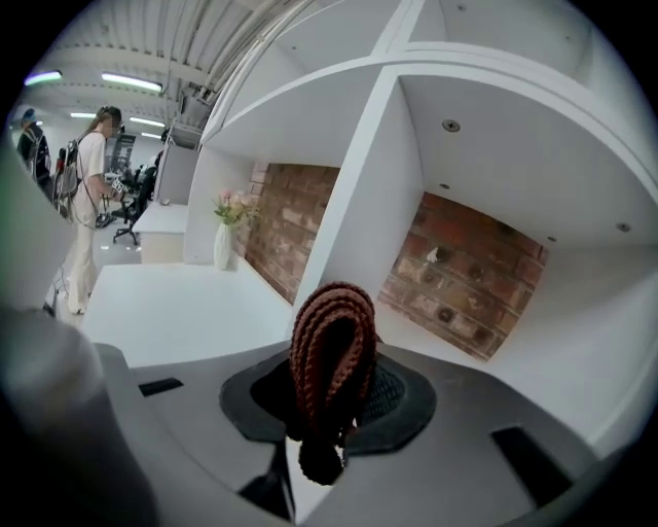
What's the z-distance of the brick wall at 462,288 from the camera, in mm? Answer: Somewhere near 276 millimeters.
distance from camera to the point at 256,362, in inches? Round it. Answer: 3 inches.
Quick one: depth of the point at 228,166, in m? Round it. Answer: 0.52 meters from the camera.
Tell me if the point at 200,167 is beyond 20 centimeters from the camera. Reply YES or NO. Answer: YES
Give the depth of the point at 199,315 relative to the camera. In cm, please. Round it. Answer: Roughly 38 centimeters.
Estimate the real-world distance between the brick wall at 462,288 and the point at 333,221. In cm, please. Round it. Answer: Best guess: 35 centimeters.
